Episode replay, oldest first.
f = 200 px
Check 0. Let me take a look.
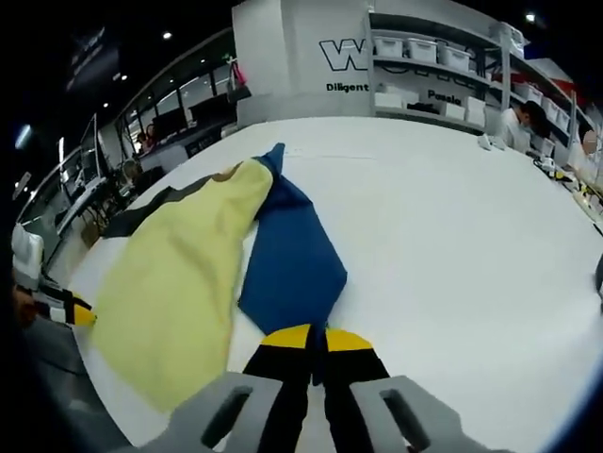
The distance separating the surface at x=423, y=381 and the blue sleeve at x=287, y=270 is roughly 6 inches.
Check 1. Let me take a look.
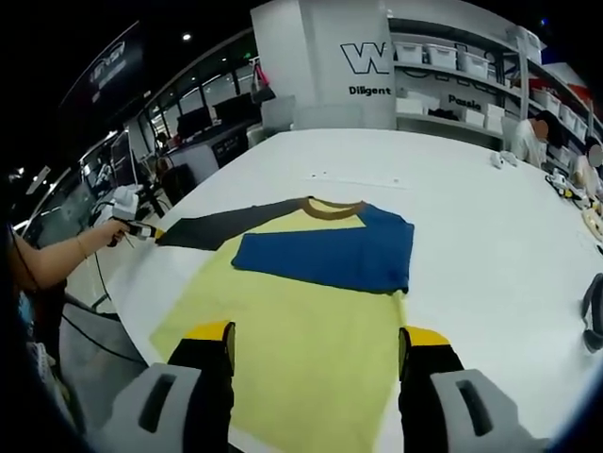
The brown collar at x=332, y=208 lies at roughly 16 inches from the camera.
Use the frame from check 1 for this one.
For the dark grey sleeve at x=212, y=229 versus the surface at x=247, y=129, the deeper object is the surface at x=247, y=129.
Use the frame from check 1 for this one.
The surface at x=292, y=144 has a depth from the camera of 33 inches.
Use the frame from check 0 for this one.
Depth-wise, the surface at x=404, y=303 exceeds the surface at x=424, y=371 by 2 inches.
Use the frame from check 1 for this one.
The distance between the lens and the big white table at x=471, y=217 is 13 inches.
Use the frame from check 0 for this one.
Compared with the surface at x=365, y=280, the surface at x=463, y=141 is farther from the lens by 14 inches.
